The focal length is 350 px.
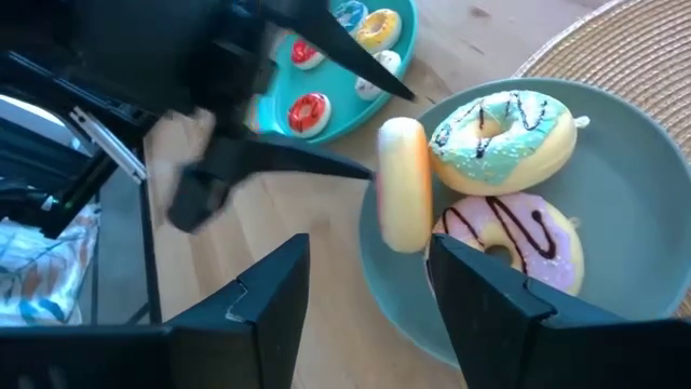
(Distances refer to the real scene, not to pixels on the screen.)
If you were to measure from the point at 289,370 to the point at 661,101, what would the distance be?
9.94 inches

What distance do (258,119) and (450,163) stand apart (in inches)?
10.18

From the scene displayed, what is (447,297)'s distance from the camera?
9.3 cm

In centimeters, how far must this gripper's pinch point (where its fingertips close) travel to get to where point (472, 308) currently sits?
3.5

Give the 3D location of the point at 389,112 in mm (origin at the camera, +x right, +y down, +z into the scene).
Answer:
(41, -74, 319)

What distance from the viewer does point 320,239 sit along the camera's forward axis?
0.307 metres

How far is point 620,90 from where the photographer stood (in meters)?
0.218

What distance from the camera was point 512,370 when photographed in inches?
2.60

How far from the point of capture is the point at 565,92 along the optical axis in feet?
0.702

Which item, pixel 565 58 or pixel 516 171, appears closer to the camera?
pixel 516 171

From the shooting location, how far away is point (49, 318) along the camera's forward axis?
7.755 feet

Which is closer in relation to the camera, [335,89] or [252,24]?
[252,24]

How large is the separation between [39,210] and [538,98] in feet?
2.724

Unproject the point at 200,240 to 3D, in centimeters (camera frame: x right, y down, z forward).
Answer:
(-16.7, 5.3, 40.7)

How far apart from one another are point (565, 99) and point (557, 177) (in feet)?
0.159

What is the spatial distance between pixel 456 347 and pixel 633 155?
0.563 feet

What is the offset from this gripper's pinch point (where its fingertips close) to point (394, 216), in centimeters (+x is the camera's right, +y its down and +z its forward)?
(1.8, -0.6, 9.0)

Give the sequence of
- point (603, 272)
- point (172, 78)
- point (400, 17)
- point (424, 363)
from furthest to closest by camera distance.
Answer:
point (400, 17)
point (424, 363)
point (603, 272)
point (172, 78)

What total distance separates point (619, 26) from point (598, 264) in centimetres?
16.4

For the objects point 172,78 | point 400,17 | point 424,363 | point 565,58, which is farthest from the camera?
point 400,17

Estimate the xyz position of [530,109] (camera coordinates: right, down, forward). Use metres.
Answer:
(0.105, -0.048, 0.197)

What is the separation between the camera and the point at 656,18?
0.222 metres

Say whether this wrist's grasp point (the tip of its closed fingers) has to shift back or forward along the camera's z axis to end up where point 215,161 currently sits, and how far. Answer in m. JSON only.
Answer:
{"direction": "forward", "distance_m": 0.070}

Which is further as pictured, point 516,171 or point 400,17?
point 400,17

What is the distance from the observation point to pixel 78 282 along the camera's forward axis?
2.643m

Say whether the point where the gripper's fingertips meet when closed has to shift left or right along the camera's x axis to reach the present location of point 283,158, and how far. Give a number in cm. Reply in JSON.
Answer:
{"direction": "left", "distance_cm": 4.3}

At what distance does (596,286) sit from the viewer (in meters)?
0.180
